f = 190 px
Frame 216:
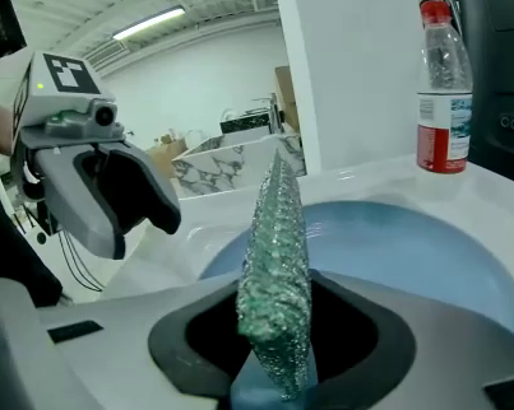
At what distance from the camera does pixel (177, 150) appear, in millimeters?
3540mm

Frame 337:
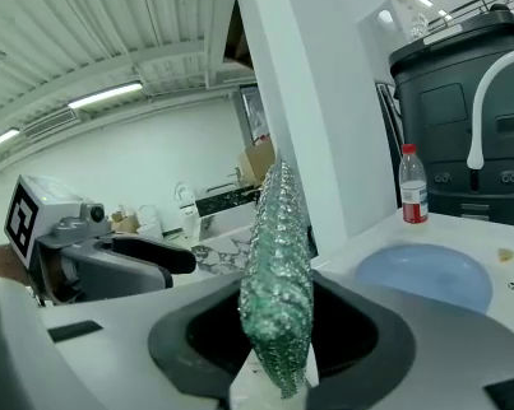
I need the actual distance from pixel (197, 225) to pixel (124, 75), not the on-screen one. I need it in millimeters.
2823mm

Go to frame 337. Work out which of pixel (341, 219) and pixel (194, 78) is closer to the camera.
pixel (341, 219)

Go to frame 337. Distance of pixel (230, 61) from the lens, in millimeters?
2524mm

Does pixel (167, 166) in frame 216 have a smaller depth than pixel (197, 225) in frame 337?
no

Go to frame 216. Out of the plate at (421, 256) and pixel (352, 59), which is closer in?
the plate at (421, 256)

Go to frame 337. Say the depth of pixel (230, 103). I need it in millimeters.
3628mm

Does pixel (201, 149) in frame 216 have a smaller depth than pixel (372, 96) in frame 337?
no

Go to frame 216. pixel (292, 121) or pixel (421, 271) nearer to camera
pixel (421, 271)

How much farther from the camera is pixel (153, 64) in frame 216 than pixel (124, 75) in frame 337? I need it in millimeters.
881mm

